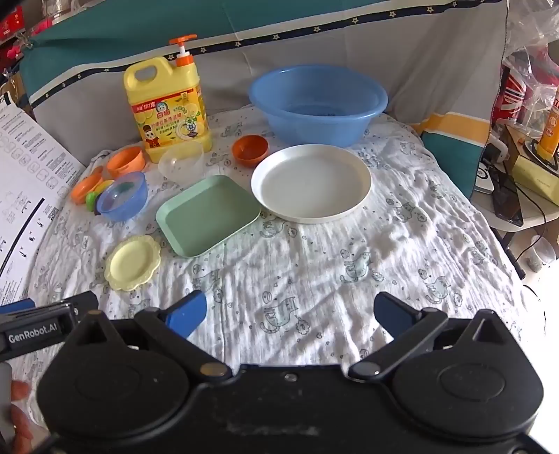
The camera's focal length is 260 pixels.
Which of these is closer to the viewer: the small yellow scalloped plate seen at (133,263) or the white round plate seen at (311,183)? Reply in plain English. -> the small yellow scalloped plate
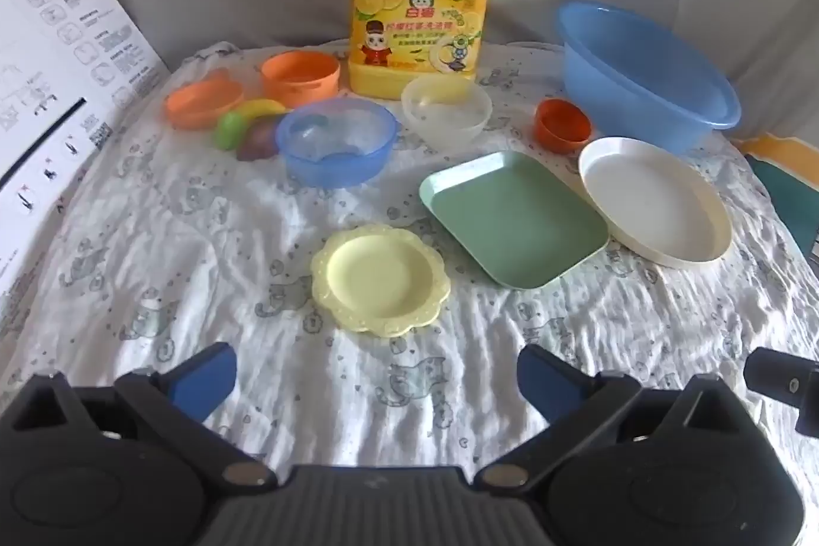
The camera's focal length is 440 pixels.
Which of these is closer to the viewer: the large blue basin or the small dark orange bowl? Reply in plain English. -> the small dark orange bowl
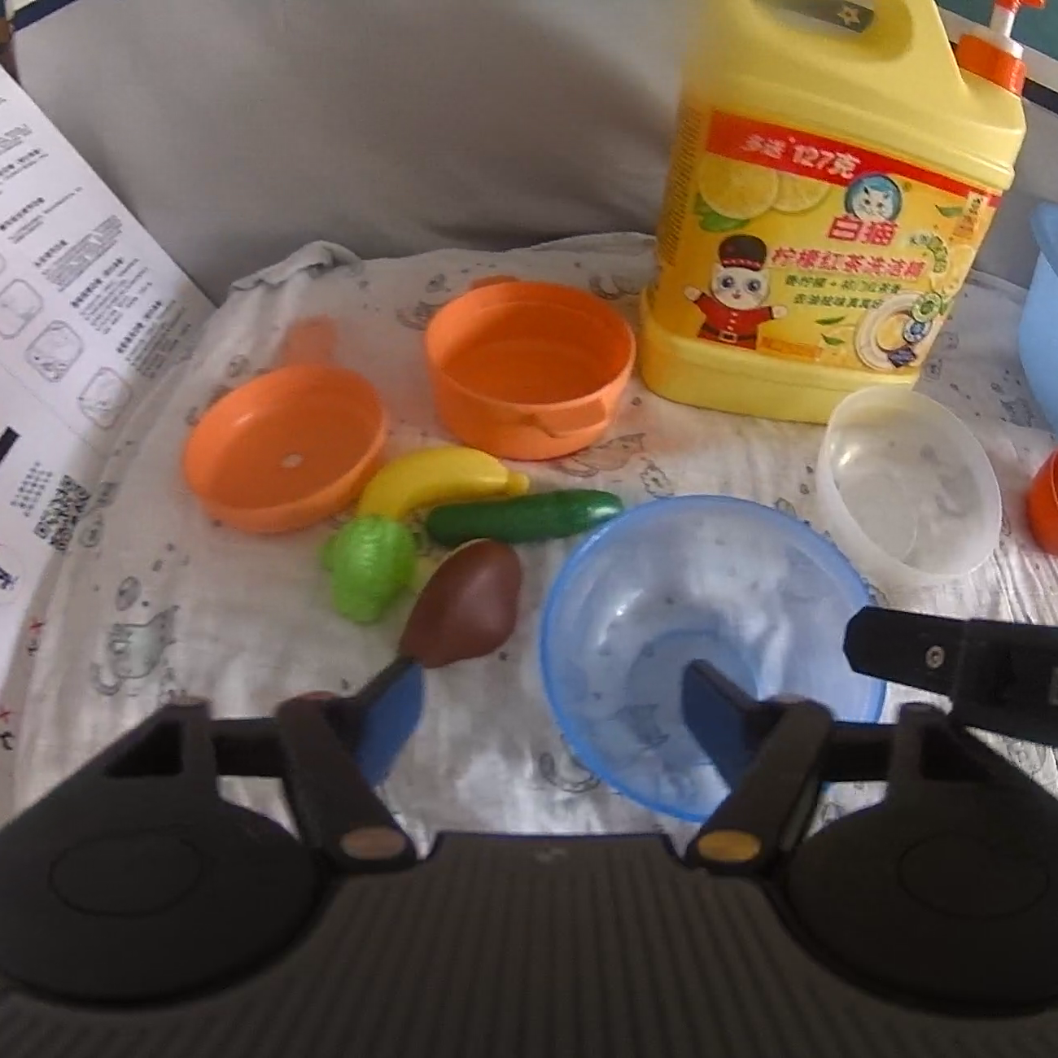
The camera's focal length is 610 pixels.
Which of these is closer to the viewer: the orange pot or the banana? Reply in plain English. -> the banana
